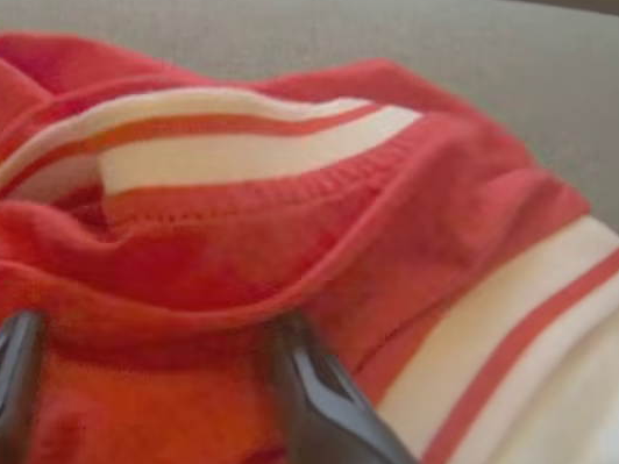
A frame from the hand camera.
<question>Say the depth of point <484, 35>. Answer in cm. Roughly is fine.</question>
<answer>26</answer>
<question>How far from the camera would you say point <486, 91> is, in cm? Roughly is fine.</question>
<answer>24</answer>
<question>So is point <495, 19> further from the camera than 50 cm, would you say? Return a boolean.</question>
<answer>False</answer>
